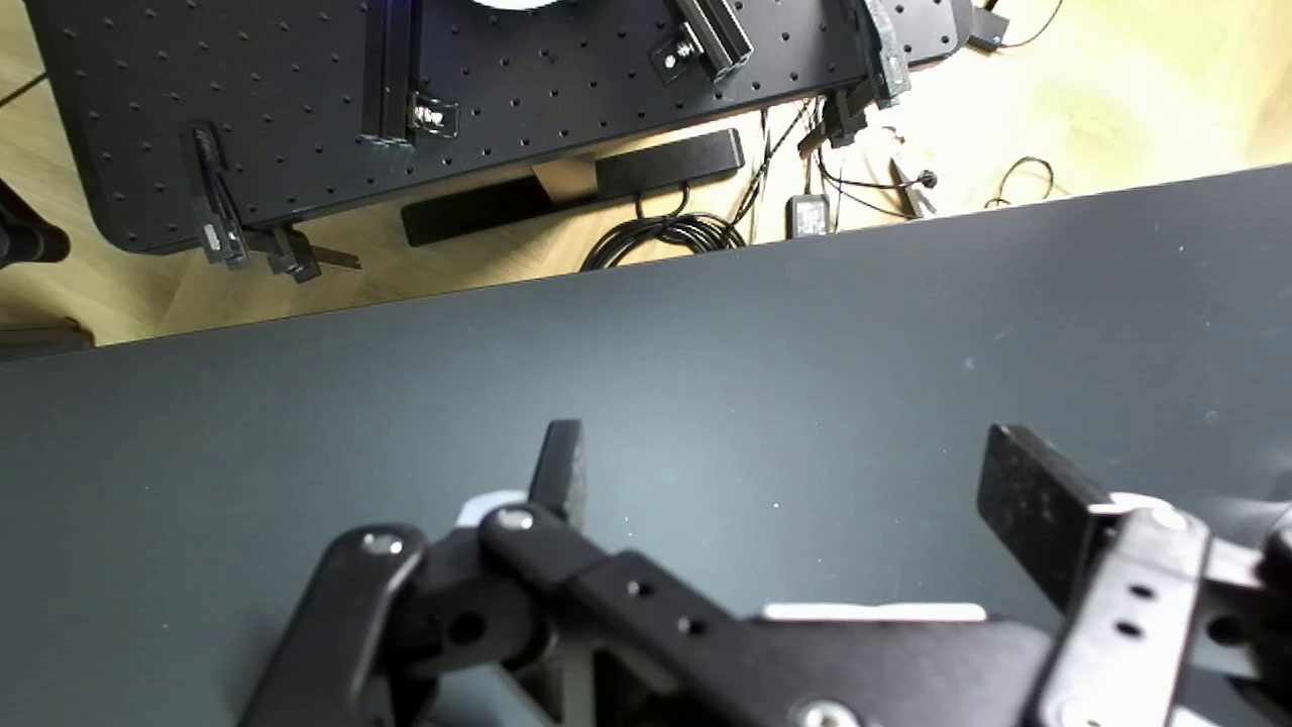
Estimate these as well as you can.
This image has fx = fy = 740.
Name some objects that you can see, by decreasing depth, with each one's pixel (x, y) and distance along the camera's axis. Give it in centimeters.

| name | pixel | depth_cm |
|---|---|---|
| coiled black cable | [700, 232] | 131.7 |
| black power adapter | [809, 214] | 131.2 |
| black perforated metal board | [281, 82] | 54.7 |
| black metal bar | [879, 44] | 54.1 |
| black clamp | [223, 237] | 53.7 |
| black metal bar | [220, 232] | 53.6 |
| black clamp | [709, 34] | 53.3 |
| black metal bar | [409, 66] | 53.0 |
| black clamp | [395, 111] | 52.9 |
| black metal bar | [372, 99] | 52.5 |

